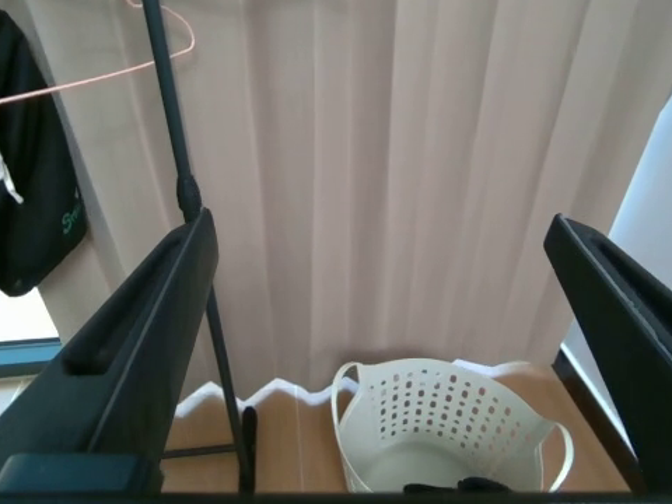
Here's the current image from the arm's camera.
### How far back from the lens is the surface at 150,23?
Approximately 20.1 inches.

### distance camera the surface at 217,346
Approximately 32.2 inches.

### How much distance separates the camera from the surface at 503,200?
Approximately 39.6 inches.

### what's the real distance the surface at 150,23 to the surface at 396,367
Approximately 31.2 inches.

